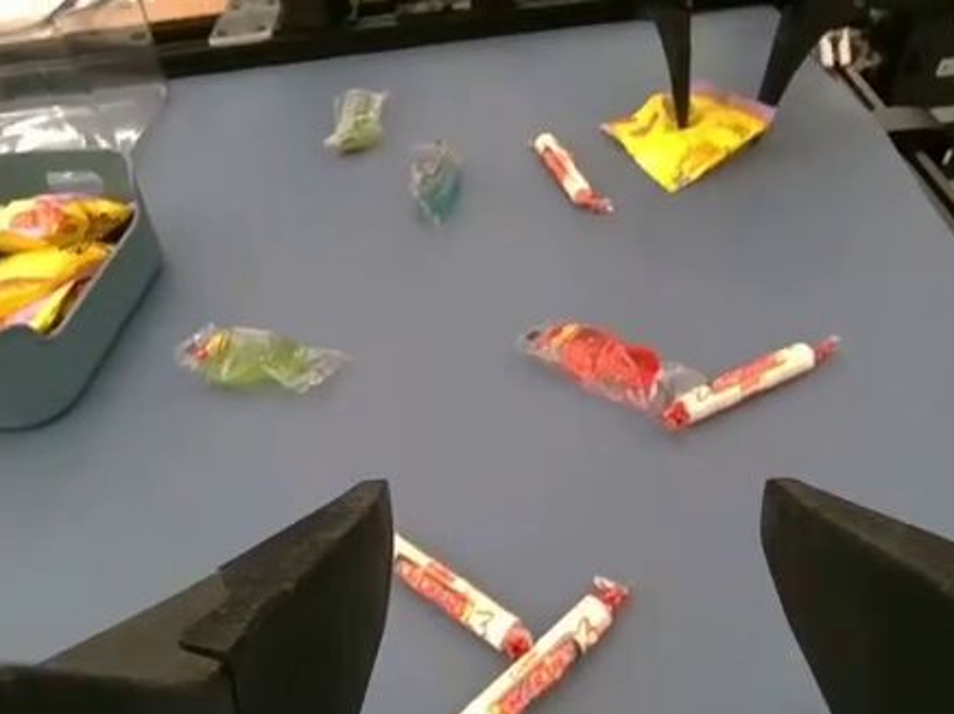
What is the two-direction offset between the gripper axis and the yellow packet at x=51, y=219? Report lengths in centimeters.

left 23.3 cm and up 2.2 cm

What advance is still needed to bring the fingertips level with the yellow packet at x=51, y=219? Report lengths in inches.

9.9 in

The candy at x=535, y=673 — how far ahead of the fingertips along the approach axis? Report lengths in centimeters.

8.3 cm

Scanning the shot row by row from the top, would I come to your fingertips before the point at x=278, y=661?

yes

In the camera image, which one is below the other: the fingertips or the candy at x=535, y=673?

the candy at x=535, y=673

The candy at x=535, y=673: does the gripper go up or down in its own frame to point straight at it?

down

